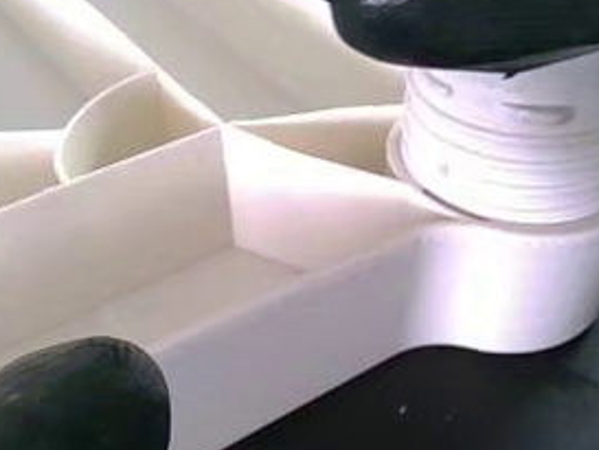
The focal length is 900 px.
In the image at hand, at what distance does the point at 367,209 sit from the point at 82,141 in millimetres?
59

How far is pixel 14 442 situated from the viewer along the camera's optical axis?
0.235 ft

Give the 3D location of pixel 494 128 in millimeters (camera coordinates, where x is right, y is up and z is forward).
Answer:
(35, 17, 162)

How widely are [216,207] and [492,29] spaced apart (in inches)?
3.02

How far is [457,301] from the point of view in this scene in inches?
7.31

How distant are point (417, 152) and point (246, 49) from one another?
9.1cm

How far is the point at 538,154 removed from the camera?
163mm

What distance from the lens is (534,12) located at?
0.396 ft

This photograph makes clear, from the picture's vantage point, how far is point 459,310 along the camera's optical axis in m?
0.187

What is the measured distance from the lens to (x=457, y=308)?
18.6cm

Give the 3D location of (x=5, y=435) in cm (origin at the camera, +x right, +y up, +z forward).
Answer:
(-2.4, -1.7, 7.2)

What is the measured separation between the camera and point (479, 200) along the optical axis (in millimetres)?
171

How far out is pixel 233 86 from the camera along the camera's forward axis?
24.5 centimetres

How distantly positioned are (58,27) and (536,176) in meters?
0.144

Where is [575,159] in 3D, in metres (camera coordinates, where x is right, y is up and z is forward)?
(0.051, 0.012, 0.164)

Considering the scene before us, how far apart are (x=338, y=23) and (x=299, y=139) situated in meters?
0.046

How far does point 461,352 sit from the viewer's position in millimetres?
193

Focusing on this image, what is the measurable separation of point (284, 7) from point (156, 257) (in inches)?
3.40
